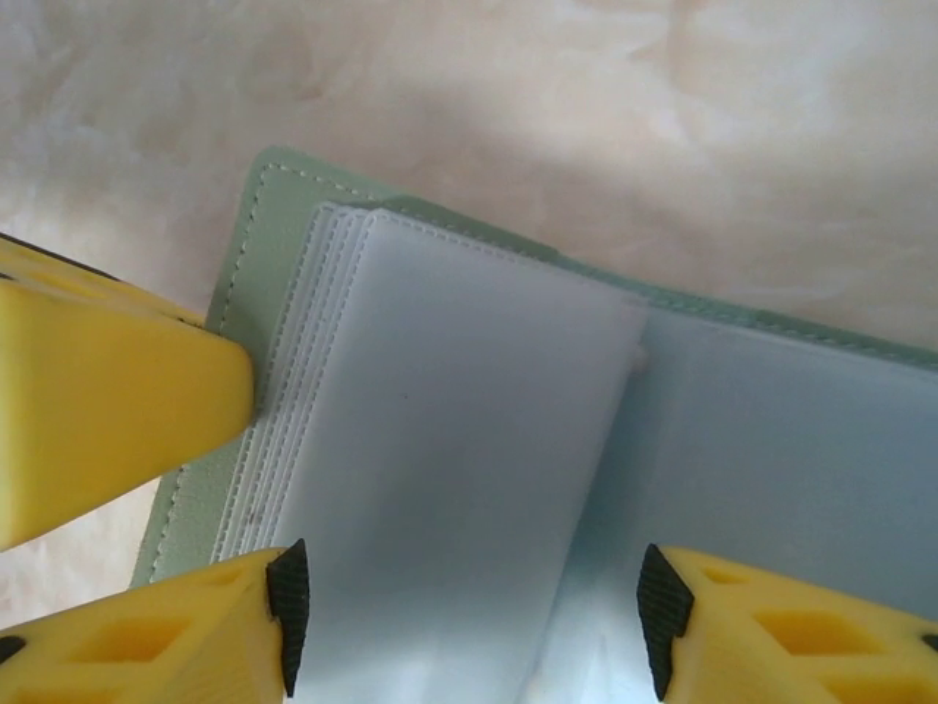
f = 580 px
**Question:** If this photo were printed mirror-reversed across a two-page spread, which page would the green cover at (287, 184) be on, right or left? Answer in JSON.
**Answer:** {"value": "right"}

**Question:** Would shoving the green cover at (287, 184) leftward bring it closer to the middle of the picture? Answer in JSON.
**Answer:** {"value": "no"}

